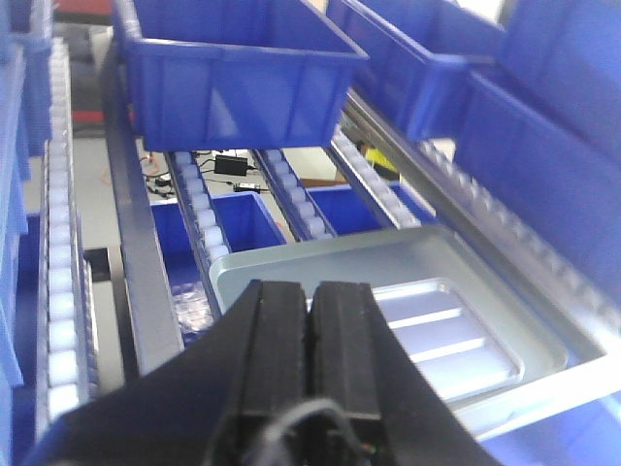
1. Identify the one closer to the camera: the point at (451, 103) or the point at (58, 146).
point at (58, 146)
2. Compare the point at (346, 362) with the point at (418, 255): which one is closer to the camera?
point at (346, 362)
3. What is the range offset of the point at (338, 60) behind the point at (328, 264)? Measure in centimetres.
12.9
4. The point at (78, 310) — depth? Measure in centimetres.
46.3
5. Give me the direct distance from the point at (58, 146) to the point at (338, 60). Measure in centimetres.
42.8
